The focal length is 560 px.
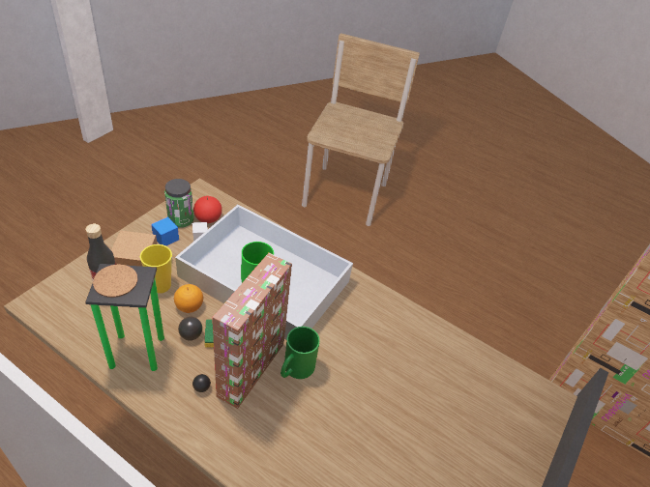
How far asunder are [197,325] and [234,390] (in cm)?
21.0

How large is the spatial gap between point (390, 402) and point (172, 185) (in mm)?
817

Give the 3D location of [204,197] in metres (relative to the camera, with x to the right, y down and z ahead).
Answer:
(-0.346, -0.132, 1.595)

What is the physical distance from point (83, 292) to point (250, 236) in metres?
0.46

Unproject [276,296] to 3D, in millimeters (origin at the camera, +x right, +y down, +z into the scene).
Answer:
(-101, 109, 1144)

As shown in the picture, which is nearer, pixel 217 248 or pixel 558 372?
pixel 217 248

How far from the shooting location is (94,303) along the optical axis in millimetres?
1090

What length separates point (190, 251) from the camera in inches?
57.41

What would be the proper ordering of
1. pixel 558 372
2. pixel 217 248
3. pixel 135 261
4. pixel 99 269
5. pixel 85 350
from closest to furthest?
1. pixel 99 269
2. pixel 85 350
3. pixel 135 261
4. pixel 217 248
5. pixel 558 372

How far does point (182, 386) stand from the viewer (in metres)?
1.25

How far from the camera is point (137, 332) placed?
133.6 centimetres

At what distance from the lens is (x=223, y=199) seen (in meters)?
1.71

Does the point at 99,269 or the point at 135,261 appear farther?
the point at 135,261

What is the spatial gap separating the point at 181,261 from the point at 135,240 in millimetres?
163

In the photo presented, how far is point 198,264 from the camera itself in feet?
4.94

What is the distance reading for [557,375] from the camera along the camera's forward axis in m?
2.32

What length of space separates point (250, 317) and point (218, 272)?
47.2 cm

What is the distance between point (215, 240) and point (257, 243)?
0.532 ft

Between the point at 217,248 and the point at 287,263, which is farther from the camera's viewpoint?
the point at 217,248

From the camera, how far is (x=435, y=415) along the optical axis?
4.166 feet

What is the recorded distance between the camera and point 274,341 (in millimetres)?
1270

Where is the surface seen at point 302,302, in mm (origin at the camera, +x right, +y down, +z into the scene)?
(-60, 156, 1453)

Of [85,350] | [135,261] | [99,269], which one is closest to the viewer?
[99,269]
